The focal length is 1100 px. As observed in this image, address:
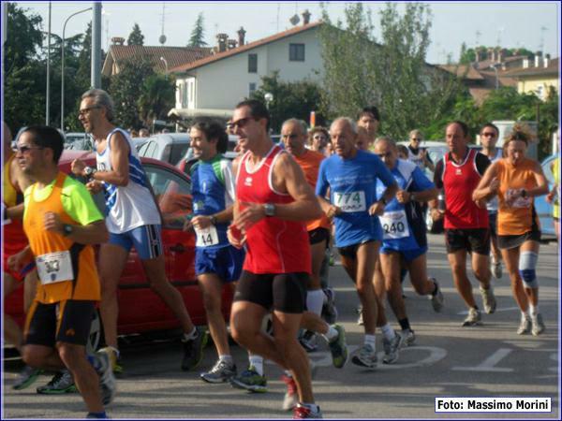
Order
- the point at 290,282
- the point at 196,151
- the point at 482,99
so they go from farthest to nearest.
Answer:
the point at 482,99 > the point at 196,151 > the point at 290,282

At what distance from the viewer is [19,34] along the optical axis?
13.8 metres

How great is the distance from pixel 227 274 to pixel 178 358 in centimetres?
115

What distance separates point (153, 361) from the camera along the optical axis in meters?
9.10

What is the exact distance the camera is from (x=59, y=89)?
14.5 m

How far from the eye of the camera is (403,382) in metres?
8.34

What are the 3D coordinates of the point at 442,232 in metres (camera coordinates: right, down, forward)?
(3.47, 0.47, 23.59)

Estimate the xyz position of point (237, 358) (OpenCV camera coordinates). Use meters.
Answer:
(-0.37, 1.26, 9.30)

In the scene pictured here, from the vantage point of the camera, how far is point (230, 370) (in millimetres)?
8266

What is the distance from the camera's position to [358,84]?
58.0 metres

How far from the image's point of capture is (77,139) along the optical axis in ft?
54.6

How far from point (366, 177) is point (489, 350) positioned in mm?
2064

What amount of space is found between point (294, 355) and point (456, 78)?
52178 millimetres

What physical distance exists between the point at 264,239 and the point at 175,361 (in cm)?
262

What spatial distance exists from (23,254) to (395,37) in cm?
5191

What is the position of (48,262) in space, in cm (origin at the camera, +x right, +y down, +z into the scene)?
(-134, 30, 633)

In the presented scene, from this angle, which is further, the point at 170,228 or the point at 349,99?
the point at 349,99

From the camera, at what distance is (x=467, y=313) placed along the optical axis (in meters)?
12.1

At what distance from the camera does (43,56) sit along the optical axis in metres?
14.0

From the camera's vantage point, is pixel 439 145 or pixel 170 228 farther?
pixel 439 145

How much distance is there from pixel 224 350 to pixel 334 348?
843 millimetres

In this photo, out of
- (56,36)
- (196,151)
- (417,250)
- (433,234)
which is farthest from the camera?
(433,234)

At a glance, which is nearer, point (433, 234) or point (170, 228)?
point (170, 228)
